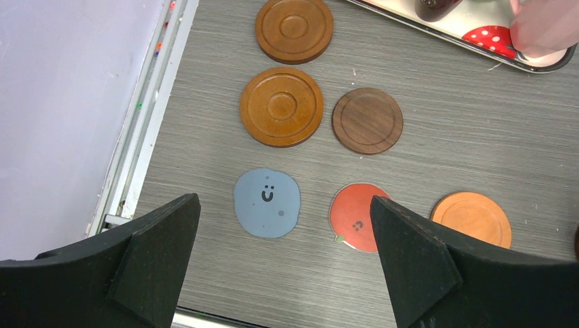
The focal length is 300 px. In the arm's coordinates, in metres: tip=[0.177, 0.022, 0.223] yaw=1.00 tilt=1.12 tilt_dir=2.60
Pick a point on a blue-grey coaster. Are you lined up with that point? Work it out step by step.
Blue-grey coaster: at (266, 190)
Spot straight below the gripper: (296, 222)
Error right in the picture ≈ -0.037 m
Error up in the picture ≈ 0.038 m
Picture right, in the arm's axes = (cos(yaw), sin(yaw)) = (cos(1.00), sin(1.00)) = (0.540, 0.841)
Picture up, in the arm's axes = (-sin(yaw), cos(yaw)) = (-0.841, 0.540)
Move = error right × picture right + error up × picture up = -0.037 × (0.540, 0.841) + 0.038 × (-0.841, 0.540) = (-0.052, -0.011) m
Goal = tip + move = (0.177, 0.022) + (-0.052, -0.011) = (0.125, 0.011) m
Distance to move = √((-0.052)² + (-0.011)²) = 0.053 m
Lined up (within 0.02 m)? 0.053 ≥ 0.02, so no
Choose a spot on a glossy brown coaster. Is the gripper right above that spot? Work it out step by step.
Glossy brown coaster: at (294, 22)
Spot straight below the gripper: (296, 222)
Error right in the picture ≈ -0.001 m
Error up in the picture ≈ 0.273 m
Picture right, in the arm's axes = (cos(yaw), sin(yaw)) = (cos(1.00), sin(1.00)) = (0.540, 0.841)
Picture up, in the arm's axes = (-sin(yaw), cos(yaw)) = (-0.841, 0.540)
Move = error right × picture right + error up × picture up = -0.001 × (0.540, 0.841) + 0.273 × (-0.841, 0.540) = (-0.230, 0.147) m
Goal = tip + move = (0.177, 0.022) + (-0.230, 0.147) = (-0.053, 0.169) m
Distance to move = √((-0.230)² + 0.147²) = 0.273 m
Lined up (within 0.02 m)? 0.273 ≥ 0.02, so no
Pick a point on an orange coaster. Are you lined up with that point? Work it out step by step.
Orange coaster: at (467, 211)
Spot straight below the gripper: (296, 222)
Error right in the picture ≈ 0.201 m
Error up in the picture ≈ 0.011 m
Picture right, in the arm's axes = (cos(yaw), sin(yaw)) = (cos(1.00), sin(1.00)) = (0.540, 0.841)
Picture up, in the arm's axes = (-sin(yaw), cos(yaw)) = (-0.841, 0.540)
Move = error right × picture right + error up × picture up = 0.201 × (0.540, 0.841) + 0.011 × (-0.841, 0.540) = (0.099, 0.175) m
Goal = tip + move = (0.177, 0.022) + (0.099, 0.175) = (0.276, 0.197) m
Distance to move = √(0.099² + 0.175²) = 0.201 m
Lined up (within 0.02 m)? 0.201 ≥ 0.02, so no
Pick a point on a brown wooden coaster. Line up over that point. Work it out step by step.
Brown wooden coaster: at (282, 99)
Spot straight below the gripper: (296, 222)
Error right in the picture ≈ -0.017 m
Error up in the picture ≈ 0.158 m
Picture right, in the arm's axes = (cos(yaw), sin(yaw)) = (cos(1.00), sin(1.00)) = (0.540, 0.841)
Picture up, in the arm's axes = (-sin(yaw), cos(yaw)) = (-0.841, 0.540)
Move = error right × picture right + error up × picture up = -0.017 × (0.540, 0.841) + 0.158 × (-0.841, 0.540) = (-0.142, 0.071) m
Goal = tip + move = (0.177, 0.022) + (-0.142, 0.071) = (0.035, 0.093) m
Distance to move = √((-0.142)² + 0.071²) = 0.159 m
Already lined up (within 0.02 m)? 0.159 ≥ 0.02, so no
